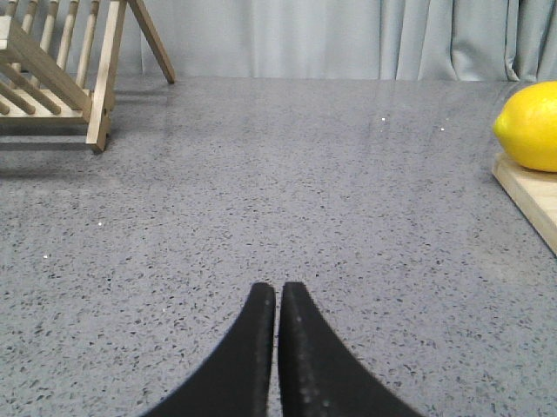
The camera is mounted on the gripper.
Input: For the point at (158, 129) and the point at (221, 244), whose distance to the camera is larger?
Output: the point at (158, 129)
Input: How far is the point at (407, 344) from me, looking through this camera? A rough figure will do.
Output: 20 cm
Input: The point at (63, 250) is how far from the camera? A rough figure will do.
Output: 27 cm
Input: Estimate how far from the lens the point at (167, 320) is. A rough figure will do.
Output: 21 cm
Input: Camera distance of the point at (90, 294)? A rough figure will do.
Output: 23 cm
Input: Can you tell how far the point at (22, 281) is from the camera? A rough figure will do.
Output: 24 cm
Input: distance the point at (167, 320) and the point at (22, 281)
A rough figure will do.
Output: 9 cm
